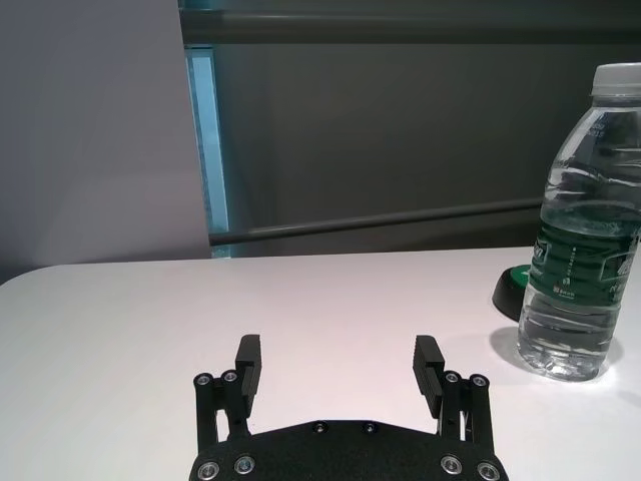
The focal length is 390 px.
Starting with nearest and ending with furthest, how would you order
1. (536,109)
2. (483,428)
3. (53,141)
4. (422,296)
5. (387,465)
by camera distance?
(387,465)
(483,428)
(422,296)
(53,141)
(536,109)

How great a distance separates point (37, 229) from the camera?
19.55 inches

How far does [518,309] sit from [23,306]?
1.674 feet

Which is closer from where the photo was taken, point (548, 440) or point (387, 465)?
point (387, 465)

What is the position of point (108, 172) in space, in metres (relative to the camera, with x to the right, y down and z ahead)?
(-0.263, -0.084, 0.491)

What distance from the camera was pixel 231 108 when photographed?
0.78 metres

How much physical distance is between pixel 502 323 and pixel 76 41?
54.1 cm

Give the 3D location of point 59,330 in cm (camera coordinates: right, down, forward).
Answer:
(-24.9, 8.7, 37.5)

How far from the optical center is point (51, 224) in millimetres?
498

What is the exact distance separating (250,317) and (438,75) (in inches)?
27.05

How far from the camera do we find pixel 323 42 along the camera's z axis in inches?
24.41

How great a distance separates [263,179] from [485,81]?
1.727ft

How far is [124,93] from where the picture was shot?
1.518 feet

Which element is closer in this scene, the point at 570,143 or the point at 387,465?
the point at 387,465

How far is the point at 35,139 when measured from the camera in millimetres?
460

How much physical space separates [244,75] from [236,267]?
44.6cm

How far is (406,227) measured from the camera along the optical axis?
89.8 cm

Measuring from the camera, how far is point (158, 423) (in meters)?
0.27

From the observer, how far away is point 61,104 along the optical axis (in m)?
0.45

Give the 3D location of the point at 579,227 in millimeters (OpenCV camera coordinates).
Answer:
(176, -8, 260)

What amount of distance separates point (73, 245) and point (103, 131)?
157mm

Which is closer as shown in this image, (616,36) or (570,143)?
(570,143)

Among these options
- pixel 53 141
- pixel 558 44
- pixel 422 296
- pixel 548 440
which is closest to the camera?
pixel 548 440
